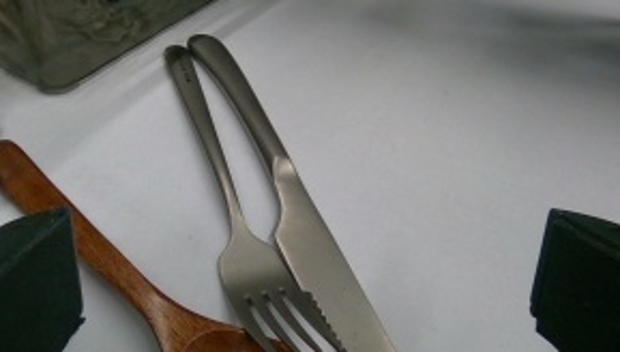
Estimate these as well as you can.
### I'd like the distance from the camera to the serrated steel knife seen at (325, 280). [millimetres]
160 mm.

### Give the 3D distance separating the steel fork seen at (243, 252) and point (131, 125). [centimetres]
Estimated: 8.4 cm.

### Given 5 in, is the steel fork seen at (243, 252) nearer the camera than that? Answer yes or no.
no

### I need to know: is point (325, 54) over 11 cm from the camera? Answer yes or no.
yes

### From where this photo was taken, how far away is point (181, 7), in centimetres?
Estimated at 26.3 cm.

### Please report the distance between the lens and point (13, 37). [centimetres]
It's about 19.2 cm away.

